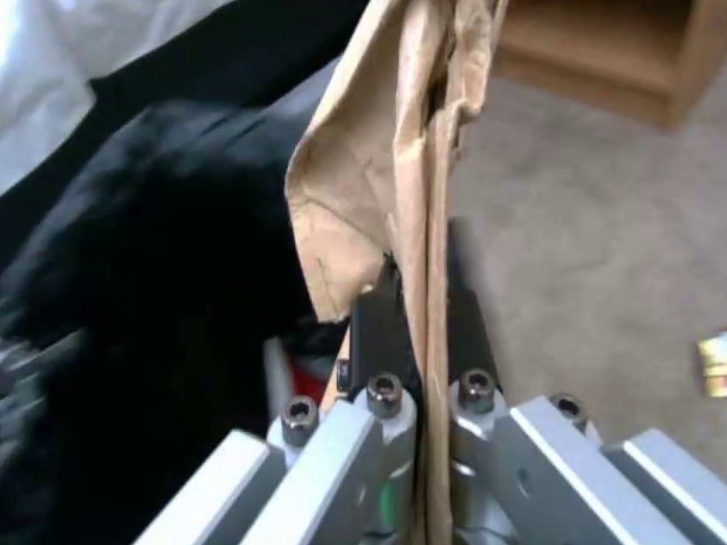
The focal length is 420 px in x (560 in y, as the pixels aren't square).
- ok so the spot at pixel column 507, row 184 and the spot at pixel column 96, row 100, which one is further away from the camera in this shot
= spot at pixel column 507, row 184
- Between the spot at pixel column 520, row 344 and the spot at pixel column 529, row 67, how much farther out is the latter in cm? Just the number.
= 30.8
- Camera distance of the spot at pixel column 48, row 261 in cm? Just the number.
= 20.8
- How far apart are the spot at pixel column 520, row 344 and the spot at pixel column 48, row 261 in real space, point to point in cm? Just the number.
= 52.2
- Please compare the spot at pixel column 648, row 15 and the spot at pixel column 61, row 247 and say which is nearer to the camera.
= spot at pixel column 61, row 247
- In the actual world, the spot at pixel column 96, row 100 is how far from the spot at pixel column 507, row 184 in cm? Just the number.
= 63.4
